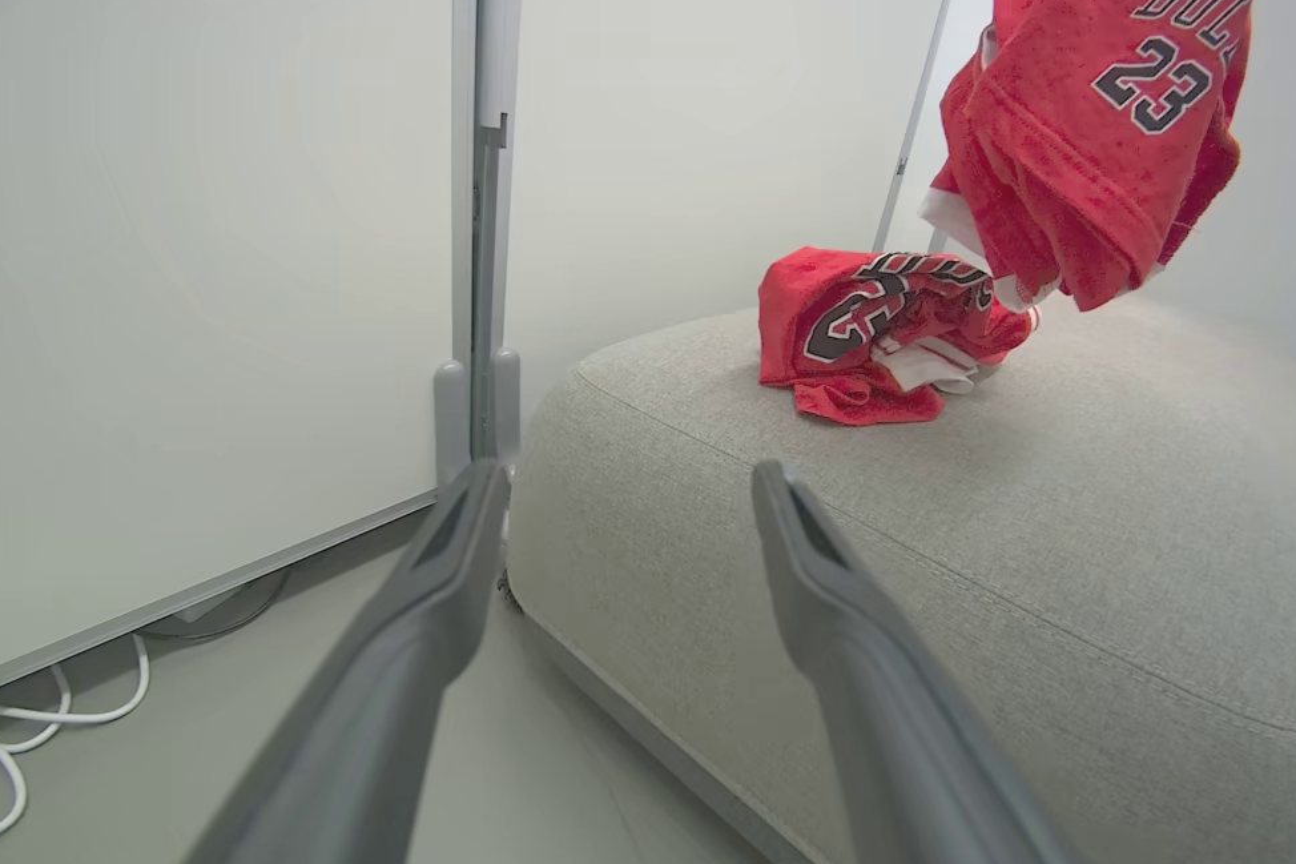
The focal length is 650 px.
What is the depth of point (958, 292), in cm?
39.8
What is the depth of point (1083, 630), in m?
0.297
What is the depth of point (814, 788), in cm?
38.2
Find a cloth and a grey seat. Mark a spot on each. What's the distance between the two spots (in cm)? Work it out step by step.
Cloth: pixel (848, 304), depth: about 40.6 cm
Grey seat: pixel (1103, 527), depth: about 33.8 cm
Offset across the image: about 17.4 cm
Depth offset = 40.6 - 33.8 = 6.8 cm
Distance = sqrt(offset across the image^2 + depth offset^2) = sqrt(17.4^2 + 6.8^2) = 18.7 cm
